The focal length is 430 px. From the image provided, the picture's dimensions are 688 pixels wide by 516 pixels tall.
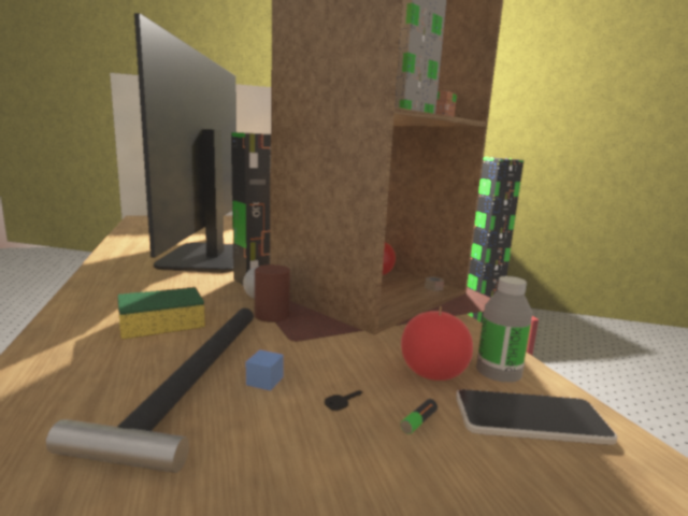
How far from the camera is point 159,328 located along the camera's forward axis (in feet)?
1.93

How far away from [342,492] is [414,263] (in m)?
0.59

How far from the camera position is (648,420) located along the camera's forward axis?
2044mm

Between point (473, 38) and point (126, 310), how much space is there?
0.69m

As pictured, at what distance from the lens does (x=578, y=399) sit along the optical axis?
1.537 ft

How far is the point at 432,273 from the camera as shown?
33.77 inches

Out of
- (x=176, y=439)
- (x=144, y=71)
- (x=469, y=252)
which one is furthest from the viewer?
(x=469, y=252)

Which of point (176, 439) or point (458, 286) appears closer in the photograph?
point (176, 439)

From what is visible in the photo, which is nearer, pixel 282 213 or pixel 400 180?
pixel 282 213

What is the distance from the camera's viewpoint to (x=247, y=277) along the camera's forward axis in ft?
2.33

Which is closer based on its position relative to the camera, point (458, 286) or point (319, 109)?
point (319, 109)

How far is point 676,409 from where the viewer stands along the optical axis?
215.3cm

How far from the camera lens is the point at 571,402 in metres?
0.46

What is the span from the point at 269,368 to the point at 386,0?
1.484 feet

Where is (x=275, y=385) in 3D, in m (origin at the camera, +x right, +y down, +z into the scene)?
(-0.076, 0.142, 0.481)

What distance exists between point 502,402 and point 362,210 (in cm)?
29.7

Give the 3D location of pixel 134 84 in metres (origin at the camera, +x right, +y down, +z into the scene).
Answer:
(-0.652, -0.541, 1.347)

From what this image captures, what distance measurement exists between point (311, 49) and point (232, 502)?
1.849 ft

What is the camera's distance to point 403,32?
0.60 meters

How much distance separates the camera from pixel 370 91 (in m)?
0.56

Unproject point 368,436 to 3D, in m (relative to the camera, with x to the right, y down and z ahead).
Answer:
(0.023, 0.167, 0.403)

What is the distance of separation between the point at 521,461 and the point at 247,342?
1.163 feet

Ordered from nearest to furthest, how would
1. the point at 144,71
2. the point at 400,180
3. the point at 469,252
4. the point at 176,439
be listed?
the point at 176,439
the point at 144,71
the point at 469,252
the point at 400,180
